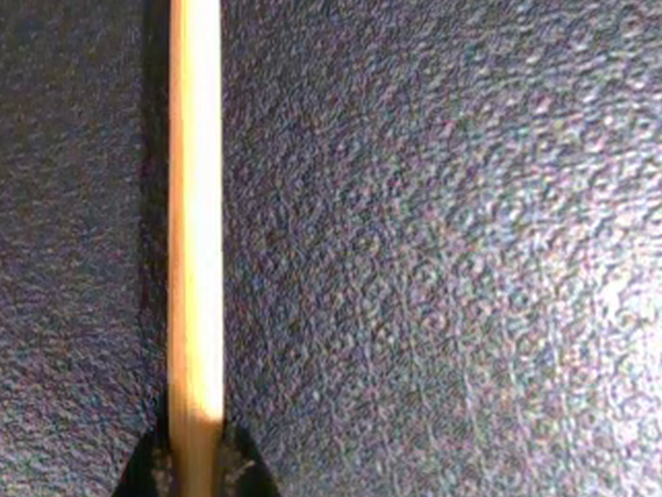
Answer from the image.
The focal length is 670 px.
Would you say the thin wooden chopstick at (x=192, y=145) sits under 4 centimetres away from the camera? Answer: no
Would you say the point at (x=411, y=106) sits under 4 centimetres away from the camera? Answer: no
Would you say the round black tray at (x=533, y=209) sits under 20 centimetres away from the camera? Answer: yes
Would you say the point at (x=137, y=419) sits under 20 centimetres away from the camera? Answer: yes
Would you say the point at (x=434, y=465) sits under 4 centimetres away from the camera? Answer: no
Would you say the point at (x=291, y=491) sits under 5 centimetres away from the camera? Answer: no
